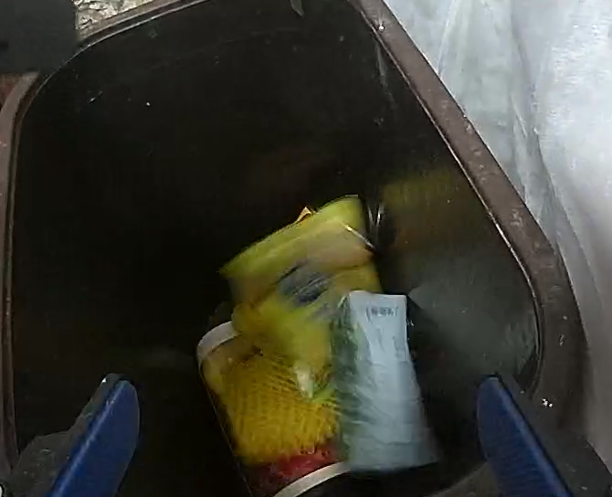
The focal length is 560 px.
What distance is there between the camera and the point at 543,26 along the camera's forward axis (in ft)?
0.48

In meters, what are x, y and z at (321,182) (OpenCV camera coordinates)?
(0.011, -0.050, 0.425)

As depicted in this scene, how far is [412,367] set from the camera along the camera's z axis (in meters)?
0.35

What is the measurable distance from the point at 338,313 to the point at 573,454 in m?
0.30

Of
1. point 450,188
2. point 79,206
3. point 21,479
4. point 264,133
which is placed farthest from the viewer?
point 264,133

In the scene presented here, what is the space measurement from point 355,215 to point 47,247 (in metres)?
0.23

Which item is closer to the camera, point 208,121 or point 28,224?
point 28,224

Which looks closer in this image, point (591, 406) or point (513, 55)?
point (591, 406)

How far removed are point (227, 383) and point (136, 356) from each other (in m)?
0.09

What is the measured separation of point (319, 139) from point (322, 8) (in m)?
0.11

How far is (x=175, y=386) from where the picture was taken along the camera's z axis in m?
0.39

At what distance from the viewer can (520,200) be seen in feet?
0.62

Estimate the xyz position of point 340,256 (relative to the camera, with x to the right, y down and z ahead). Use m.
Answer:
(0.025, 0.006, 0.406)

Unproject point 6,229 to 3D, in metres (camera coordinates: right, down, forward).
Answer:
(-0.135, -0.008, 0.228)

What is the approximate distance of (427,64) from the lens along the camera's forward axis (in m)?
0.23

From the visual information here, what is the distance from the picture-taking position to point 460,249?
236 mm

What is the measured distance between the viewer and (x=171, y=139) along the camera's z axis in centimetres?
36.6

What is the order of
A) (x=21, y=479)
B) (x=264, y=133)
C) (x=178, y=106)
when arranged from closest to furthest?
(x=21, y=479), (x=178, y=106), (x=264, y=133)

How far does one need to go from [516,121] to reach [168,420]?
27.4 centimetres

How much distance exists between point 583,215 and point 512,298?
5.9cm

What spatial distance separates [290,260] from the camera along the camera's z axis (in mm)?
413

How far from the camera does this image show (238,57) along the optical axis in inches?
13.13

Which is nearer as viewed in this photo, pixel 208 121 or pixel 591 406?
pixel 591 406
